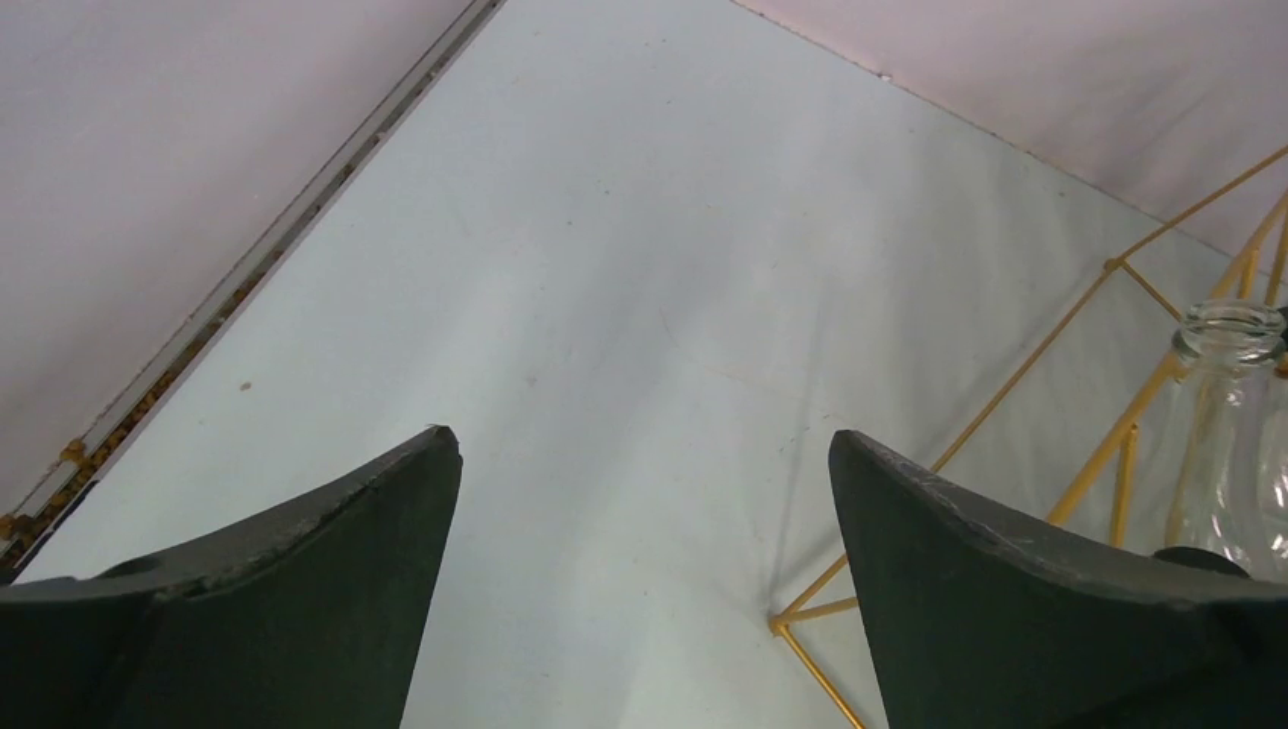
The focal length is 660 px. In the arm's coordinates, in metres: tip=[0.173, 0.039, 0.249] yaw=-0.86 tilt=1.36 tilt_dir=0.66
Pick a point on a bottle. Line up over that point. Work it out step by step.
Bottle: at (1228, 340)
Spot straight below the gripper: (534, 590)
Gap right in the picture ≈ 0.228 m
Gap up in the picture ≈ 0.065 m
Picture right, in the arm's axes = (cos(yaw), sin(yaw)) = (cos(-0.86), sin(-0.86)) = (0.652, -0.758)
Picture up, in the arm's axes = (-sin(yaw), cos(yaw)) = (0.758, 0.652)
Move = gap right × picture right + gap up × picture up = 0.228 × (0.652, -0.758) + 0.065 × (0.758, 0.652) = (0.198, -0.130) m
Goal = tip + move = (0.173, 0.039) + (0.198, -0.130) = (0.371, -0.091) m
Length of the move = √(0.198² + (-0.130)²) = 0.237 m
Lined up before moving (within 0.02 m)? 0.237 ≥ 0.02, so no
